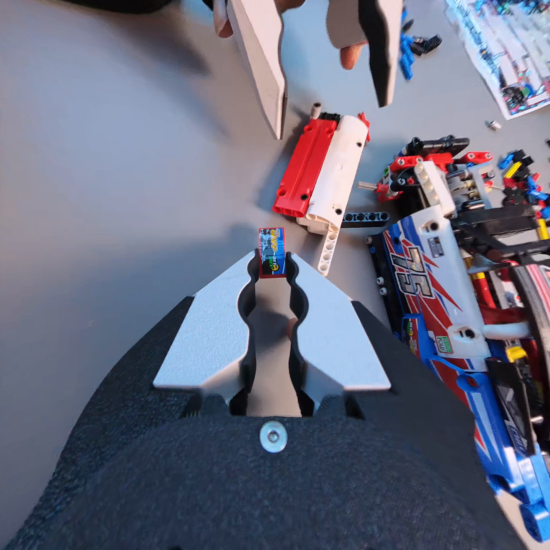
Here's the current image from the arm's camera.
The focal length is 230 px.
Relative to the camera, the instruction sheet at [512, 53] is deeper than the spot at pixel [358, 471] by 20.2 centimeters.
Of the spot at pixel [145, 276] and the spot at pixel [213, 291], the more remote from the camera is the spot at pixel [145, 276].
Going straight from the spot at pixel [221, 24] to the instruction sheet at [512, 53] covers 31.5 centimeters.
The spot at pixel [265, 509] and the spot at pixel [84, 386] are 14.2 centimeters apart.
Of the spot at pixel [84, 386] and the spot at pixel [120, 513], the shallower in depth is the spot at pixel [120, 513].
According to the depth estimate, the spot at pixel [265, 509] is 4.0 centimeters from the camera.
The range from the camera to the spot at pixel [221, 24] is 14.4 centimeters.
